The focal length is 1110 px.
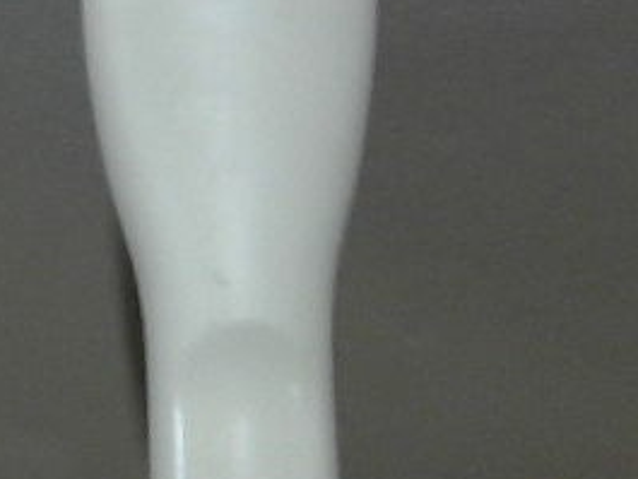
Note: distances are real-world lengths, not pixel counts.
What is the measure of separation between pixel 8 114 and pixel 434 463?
0.110m

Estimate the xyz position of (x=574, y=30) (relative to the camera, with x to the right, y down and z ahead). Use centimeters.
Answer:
(4.8, -4.0, 22.1)

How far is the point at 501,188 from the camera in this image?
8.84 inches

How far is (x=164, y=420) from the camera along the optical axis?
0.454ft

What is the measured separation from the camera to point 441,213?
224 mm

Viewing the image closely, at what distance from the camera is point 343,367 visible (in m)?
0.228

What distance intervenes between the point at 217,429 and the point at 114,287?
0.296 feet

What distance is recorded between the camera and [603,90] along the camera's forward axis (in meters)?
0.223

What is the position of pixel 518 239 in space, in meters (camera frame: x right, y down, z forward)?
(0.038, 0.000, 0.226)

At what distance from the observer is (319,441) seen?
0.140m

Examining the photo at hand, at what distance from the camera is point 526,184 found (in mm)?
225

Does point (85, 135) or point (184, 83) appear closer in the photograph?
point (184, 83)

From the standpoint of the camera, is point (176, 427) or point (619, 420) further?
point (619, 420)

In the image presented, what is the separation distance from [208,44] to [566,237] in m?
0.113

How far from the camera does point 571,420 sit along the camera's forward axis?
0.233 metres

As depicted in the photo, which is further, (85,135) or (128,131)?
(85,135)

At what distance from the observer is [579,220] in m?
0.227

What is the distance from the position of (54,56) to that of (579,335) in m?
0.117

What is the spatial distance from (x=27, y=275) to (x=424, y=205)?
0.262 feet

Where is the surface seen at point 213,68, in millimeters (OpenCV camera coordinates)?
(-13, -21, 136)

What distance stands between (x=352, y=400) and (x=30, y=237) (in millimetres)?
72
